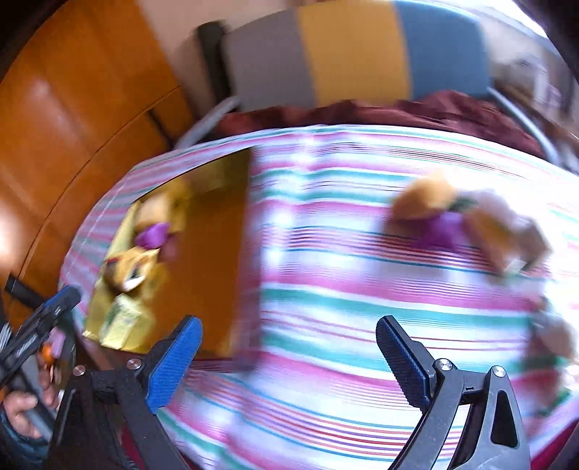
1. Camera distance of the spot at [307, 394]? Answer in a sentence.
From the viewpoint of this photo, the spot at [307, 394] is 154 mm away.
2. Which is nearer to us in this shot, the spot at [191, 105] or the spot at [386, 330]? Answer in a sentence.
Of the spot at [191, 105] and the spot at [386, 330], the lower depth value goes to the spot at [386, 330].
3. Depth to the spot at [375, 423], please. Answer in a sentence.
The estimated depth of the spot at [375, 423] from the camera is 125 mm.
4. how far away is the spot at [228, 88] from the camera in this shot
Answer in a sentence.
From the viewpoint of this photo, the spot at [228, 88] is 853 mm away.
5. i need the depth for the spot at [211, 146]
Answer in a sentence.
From the look of it, the spot at [211, 146] is 470 mm from the camera.
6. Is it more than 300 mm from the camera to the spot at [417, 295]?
Nope
